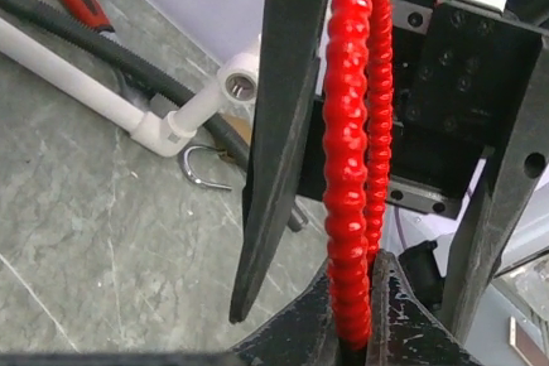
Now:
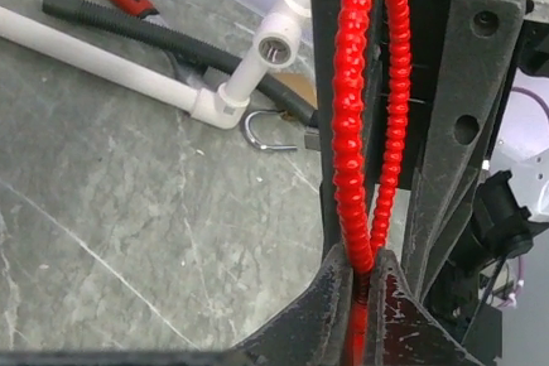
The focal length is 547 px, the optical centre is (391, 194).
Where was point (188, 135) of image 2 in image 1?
[125, 155]
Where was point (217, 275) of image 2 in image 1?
[134, 303]
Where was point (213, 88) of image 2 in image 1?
[160, 115]
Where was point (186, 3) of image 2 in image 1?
[141, 28]
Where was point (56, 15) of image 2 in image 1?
[6, 9]
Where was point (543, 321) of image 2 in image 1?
out of view
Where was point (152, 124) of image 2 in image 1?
[88, 137]
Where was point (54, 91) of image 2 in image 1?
out of view
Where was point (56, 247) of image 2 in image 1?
out of view
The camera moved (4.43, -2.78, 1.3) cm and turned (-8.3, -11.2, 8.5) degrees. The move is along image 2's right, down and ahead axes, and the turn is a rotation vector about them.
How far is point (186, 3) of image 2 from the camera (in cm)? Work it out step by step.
Match in image 1: (141, 28)
Lens distortion: small
With the camera's turn undone = (141, 28) rotated by (8.3, 11.2, -8.5) degrees = (226, -16)
Disparity in x = 226 - 186 = 40 px
Pixels from centre = 226 - 391 = -165 px
Depth = (focal length · move right - pixels from centre · move ahead) / disparity = (547 · 4.43 - (-165) · 1.3) / 40 = (2423.21 - (-214.5)) / 40 = 2637.71 / 40 = 65.9 cm
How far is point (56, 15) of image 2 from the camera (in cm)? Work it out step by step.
Match in image 1: (6, 9)
Lens distortion: too large to triangulate
Estimated depth ≈ 54.4 cm
